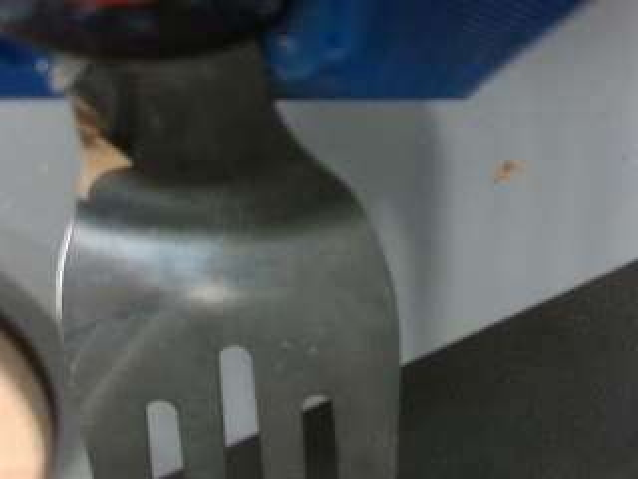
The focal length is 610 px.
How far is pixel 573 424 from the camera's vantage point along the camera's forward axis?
0.930ft

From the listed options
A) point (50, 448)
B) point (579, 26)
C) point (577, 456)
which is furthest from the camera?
point (577, 456)

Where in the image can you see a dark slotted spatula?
(230,300)

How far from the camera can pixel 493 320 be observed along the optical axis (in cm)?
15.8

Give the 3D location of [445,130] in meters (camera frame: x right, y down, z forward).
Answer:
(0.025, -0.023, 0.131)

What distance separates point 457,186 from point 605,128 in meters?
0.03

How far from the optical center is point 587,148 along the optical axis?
13.6 cm

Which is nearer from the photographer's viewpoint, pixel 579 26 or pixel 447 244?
pixel 579 26

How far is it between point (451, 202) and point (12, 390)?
10.3cm

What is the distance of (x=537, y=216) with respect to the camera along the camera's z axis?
0.14m

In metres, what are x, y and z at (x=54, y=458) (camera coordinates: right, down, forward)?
(-0.073, 0.059, 0.164)

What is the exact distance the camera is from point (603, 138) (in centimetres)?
13.5

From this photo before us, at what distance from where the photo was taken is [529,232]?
146 mm

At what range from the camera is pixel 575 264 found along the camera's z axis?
15.1 cm

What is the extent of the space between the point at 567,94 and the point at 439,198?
1.34 inches

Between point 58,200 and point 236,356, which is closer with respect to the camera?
point 58,200

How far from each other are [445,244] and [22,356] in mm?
100

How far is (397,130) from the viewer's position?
0.13m
